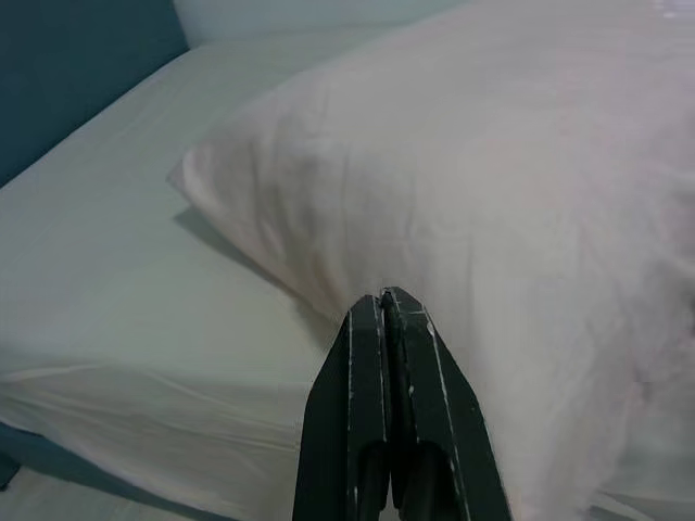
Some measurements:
What depth does the camera see the spot at pixel (270, 59) at (cm)?
83.1 centimeters
How far is it from the spot at pixel (154, 105) over to the spot at pixel (356, 327) (cm)?
81.4 centimeters
Check whether the distance from the camera to the spot at pixel (235, 358) is below 70 centimeters. (yes/no)
yes
